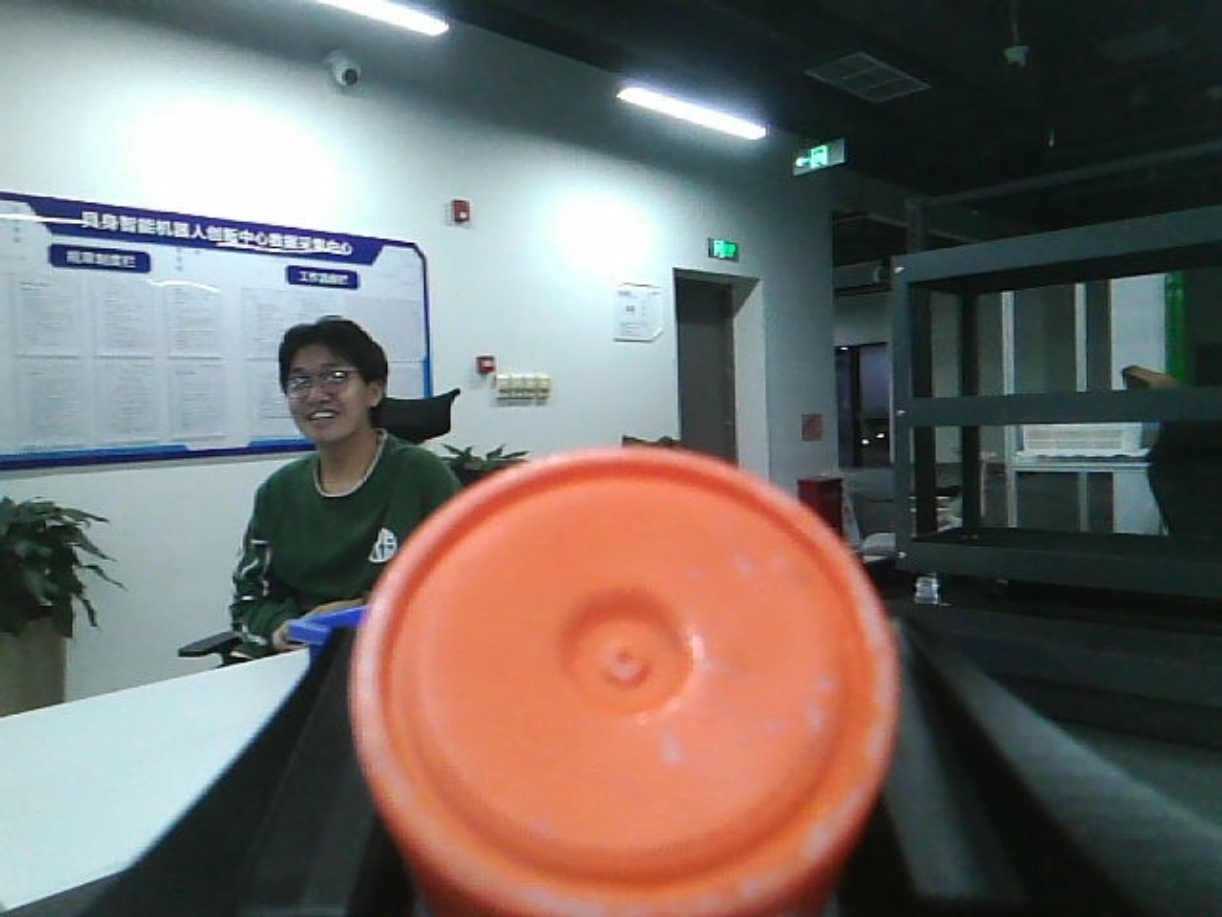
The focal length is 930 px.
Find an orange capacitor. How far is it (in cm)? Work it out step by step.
Pixel: (625, 682)
Endpoints: (352, 682), (896, 682)
Apparent size = 896 - 352 = 544 px
Actual size ≈ 4.7 cm
Depth = focal length × actual size / apparent size = 930 × 4.7 / 544 = 8.0 cm
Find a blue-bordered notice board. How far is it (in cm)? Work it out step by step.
Pixel: (146, 319)
Endpoints: (215, 218), (215, 453)
Apparent size = 453 - 218 = 235 px
Actual size ≈ 86.4 cm
Depth = focal length × actual size / apparent size = 930 × 86.4 / 235 = 341.9 cm
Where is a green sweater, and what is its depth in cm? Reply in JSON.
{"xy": [316, 549], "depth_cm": 183.5}
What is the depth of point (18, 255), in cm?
296.4
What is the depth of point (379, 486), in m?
1.833
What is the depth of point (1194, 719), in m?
1.364
